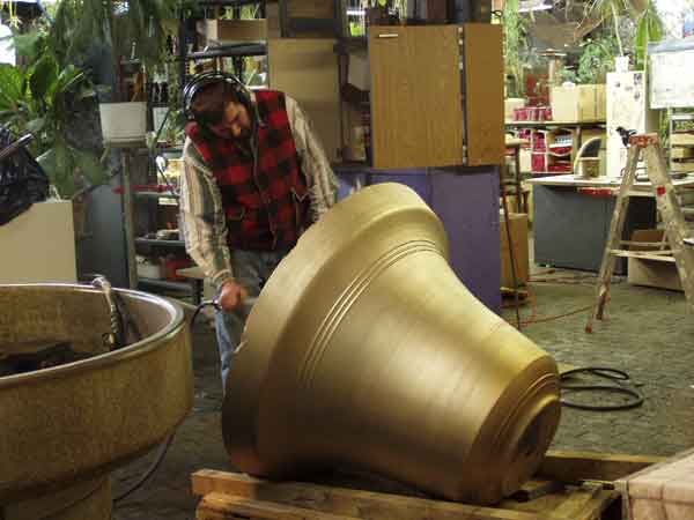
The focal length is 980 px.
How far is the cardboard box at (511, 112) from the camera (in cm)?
1246.9
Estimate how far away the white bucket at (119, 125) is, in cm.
631.6
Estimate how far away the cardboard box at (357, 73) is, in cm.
571.9
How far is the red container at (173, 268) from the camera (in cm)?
755.5
